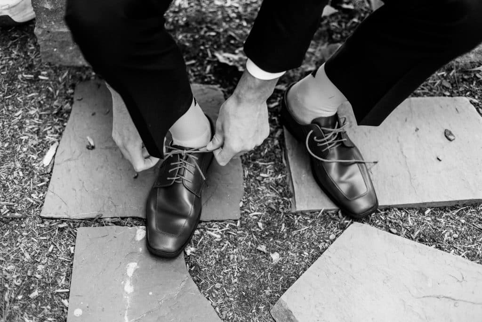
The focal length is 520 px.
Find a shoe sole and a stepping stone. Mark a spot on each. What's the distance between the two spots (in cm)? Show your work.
Shoe sole: pixel (315, 177), depth ≈ 105.6 cm
Stepping stone: pixel (116, 173), depth ≈ 104.3 cm
Difference across the image ≈ 40.0 cm
Depth difference = 105.6 − 104.3 = 1.3 cm
Distance = √(difference across the image² + depth difference²) = √(40.0² + 1.3²) = 40.0 cm
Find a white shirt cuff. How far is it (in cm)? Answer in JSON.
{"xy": [261, 72], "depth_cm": 84.9}
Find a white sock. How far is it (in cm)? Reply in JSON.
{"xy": [314, 97], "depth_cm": 99.7}
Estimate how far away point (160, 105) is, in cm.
81.9
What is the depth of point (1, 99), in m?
1.121
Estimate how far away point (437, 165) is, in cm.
108.2
